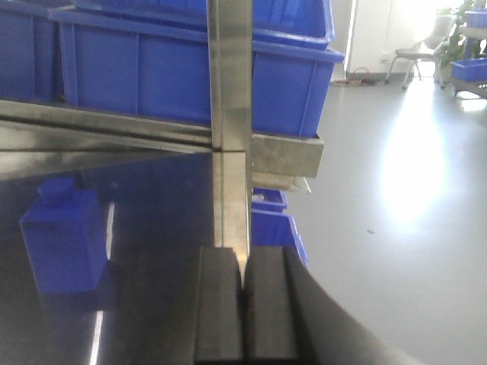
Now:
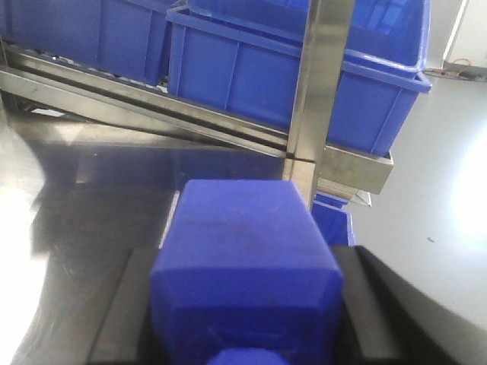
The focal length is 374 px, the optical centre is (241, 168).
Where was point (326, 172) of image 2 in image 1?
[259, 164]
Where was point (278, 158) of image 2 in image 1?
[205, 154]
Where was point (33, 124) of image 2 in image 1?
out of view
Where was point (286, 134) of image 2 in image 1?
[209, 130]
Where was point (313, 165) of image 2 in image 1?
[244, 154]
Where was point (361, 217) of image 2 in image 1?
[302, 224]
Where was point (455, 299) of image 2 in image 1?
[406, 284]
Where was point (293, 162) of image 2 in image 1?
[221, 155]
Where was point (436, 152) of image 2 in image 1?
[357, 152]
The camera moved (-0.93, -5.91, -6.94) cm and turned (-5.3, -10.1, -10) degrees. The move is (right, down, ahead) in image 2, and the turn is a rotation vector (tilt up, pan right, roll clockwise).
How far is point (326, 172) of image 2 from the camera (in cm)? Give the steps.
Match in image 1: (259, 164)
Lens distortion: small
Without the rotation = (259, 164) rotated by (5.3, 10.1, 10) degrees = (330, 138)
Parallax in y = 138 - 172 = -34 px
Pixels from centre = 138 - 168 = -30 px
Depth = (focal length * move down - pixels from centre * move ahead) / parallax = (374 * (-5.91) - (-30) * (-6.94)) / (-34) = (-2210.34 - 208.2) / (-34) = -2418.54 / (-34) = 71.1 cm
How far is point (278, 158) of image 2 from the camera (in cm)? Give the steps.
Match in image 1: (205, 154)
Lens distortion: small
Without the rotation = (205, 154) rotated by (5.3, 10.1, 10) degrees = (277, 119)
Parallax in y = 119 - 158 = -39 px
Pixels from centre = 119 - 168 = -49 px
Depth = (focal length * move down - pixels from centre * move ahead) / parallax = (374 * (-5.91) - (-49) * (-6.94)) / (-39) = (-2210.34 - 340.06) / (-39) = -2550.4 / (-39) = 65.4 cm
